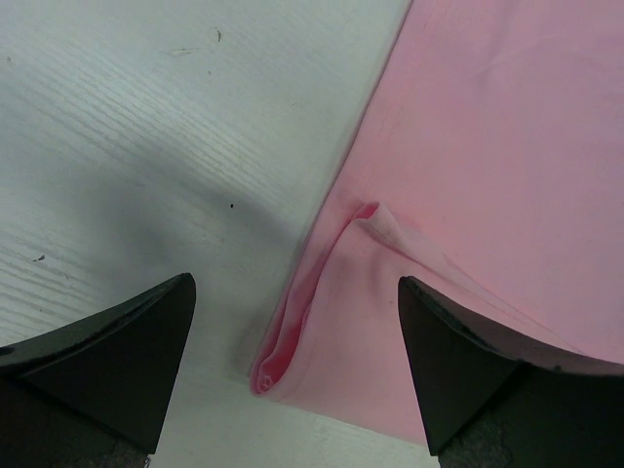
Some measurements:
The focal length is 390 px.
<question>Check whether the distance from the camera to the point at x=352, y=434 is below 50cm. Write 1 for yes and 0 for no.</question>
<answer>1</answer>
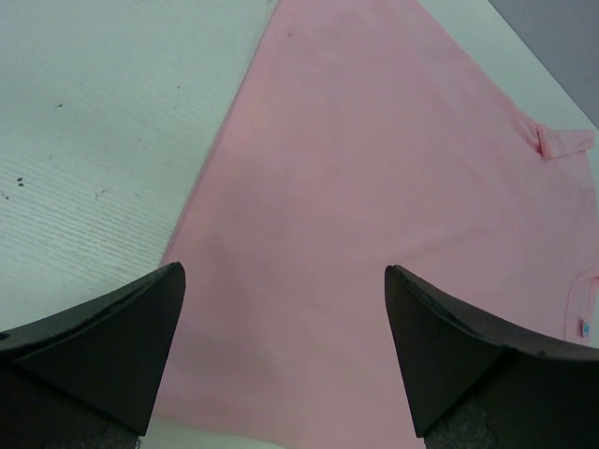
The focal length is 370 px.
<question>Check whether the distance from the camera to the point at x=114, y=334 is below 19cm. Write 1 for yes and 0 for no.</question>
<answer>1</answer>
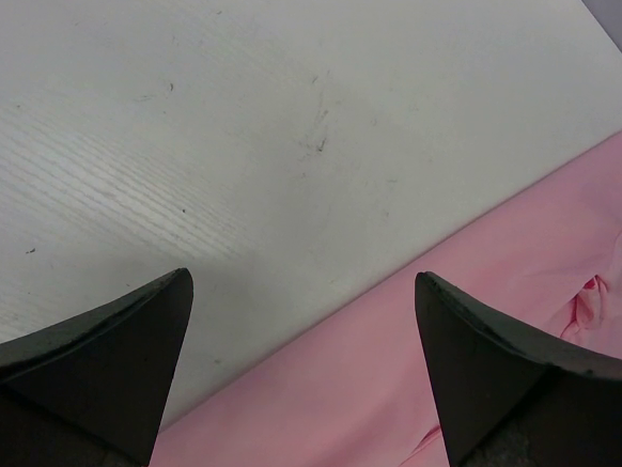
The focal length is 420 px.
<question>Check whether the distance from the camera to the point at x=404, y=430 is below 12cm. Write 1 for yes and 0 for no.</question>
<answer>0</answer>
